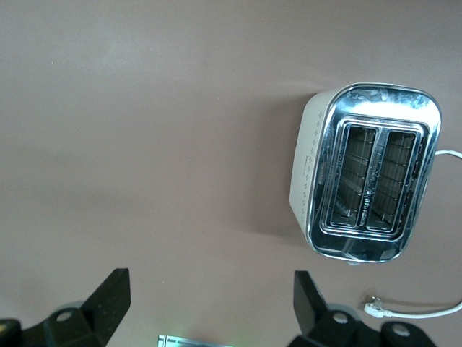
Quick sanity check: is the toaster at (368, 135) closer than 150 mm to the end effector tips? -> nope
